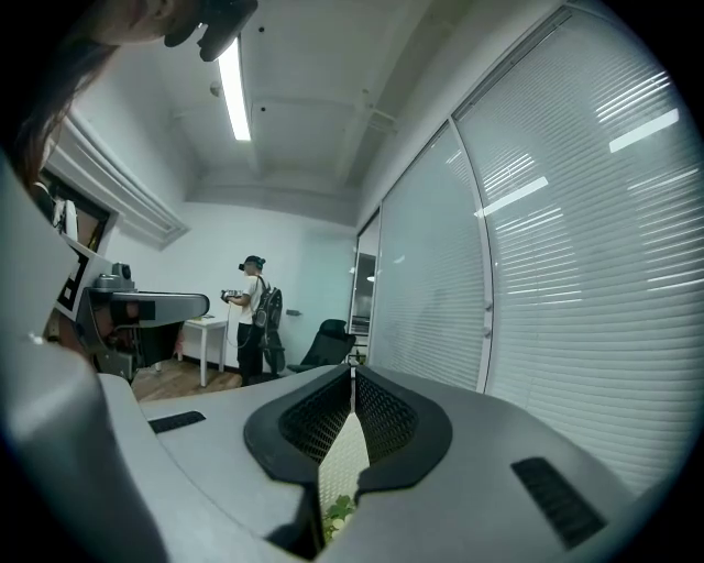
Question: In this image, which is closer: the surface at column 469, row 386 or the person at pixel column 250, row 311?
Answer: the surface at column 469, row 386

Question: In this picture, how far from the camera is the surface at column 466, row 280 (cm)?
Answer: 62.6 cm

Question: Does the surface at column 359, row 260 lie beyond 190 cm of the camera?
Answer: yes

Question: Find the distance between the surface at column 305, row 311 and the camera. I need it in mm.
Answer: 2230 mm

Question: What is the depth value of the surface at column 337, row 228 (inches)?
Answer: 100.5 in

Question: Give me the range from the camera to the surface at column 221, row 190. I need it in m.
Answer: 2.123 m

